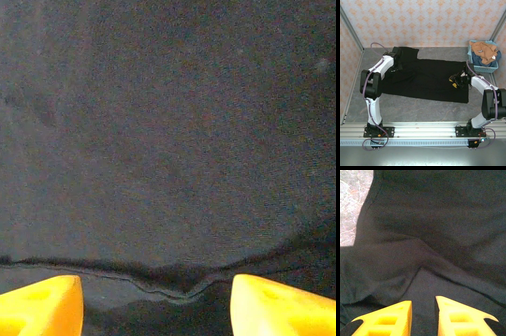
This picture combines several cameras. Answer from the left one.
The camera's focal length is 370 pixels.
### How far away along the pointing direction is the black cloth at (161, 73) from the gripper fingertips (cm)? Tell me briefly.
Roughly 7.4 cm.

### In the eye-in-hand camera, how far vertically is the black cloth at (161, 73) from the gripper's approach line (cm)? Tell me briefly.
3.8 cm up relative to the gripper axis.

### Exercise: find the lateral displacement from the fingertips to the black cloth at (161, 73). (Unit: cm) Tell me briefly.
Roughly 0.2 cm right.

